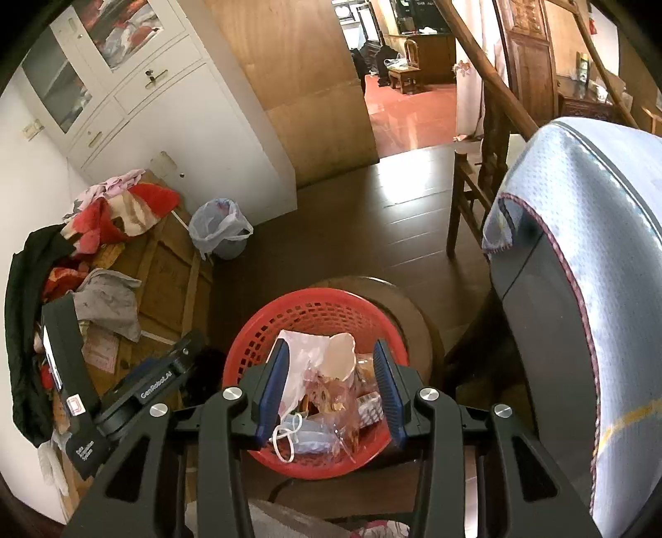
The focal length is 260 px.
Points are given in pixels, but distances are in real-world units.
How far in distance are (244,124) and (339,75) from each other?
590 mm

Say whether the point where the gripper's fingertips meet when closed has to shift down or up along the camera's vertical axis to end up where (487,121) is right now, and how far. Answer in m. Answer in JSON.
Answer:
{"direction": "up", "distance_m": 0.336}

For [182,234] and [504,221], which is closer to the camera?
[504,221]

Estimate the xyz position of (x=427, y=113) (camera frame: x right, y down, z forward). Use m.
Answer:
(0.827, -1.475, 1.753)

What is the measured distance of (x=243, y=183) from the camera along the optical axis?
105.9cm

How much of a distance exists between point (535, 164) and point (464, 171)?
567 mm

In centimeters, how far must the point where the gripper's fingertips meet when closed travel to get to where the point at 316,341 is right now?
17.7

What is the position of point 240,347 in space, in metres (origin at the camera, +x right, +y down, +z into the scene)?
(-0.110, 0.077, 0.285)

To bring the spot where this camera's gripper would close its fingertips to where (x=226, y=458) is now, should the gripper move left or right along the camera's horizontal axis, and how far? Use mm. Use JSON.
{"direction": "left", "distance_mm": 28}

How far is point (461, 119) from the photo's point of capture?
130.0cm

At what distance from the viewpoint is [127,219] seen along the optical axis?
24.39 inches

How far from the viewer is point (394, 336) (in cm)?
24.0

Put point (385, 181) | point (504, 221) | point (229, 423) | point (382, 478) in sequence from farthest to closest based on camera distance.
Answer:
point (385, 181), point (382, 478), point (504, 221), point (229, 423)

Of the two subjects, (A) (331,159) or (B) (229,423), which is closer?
(B) (229,423)

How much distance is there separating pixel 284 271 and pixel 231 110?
711 mm

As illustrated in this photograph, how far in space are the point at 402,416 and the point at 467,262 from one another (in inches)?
35.88

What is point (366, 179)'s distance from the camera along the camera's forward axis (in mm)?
1279

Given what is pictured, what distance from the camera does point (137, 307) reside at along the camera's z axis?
2.080 ft

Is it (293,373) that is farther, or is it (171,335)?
(171,335)

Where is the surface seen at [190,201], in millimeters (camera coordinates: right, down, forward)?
(-684, -388, 1044)

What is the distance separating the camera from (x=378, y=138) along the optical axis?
5.438 feet

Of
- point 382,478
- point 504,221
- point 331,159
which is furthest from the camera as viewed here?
point 331,159

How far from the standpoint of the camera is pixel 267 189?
3.679ft

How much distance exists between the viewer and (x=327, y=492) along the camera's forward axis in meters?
0.573

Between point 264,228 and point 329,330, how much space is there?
1.039 metres

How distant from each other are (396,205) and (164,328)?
109.3 cm

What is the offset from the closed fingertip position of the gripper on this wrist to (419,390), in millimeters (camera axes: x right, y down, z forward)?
(28, 0, -52)
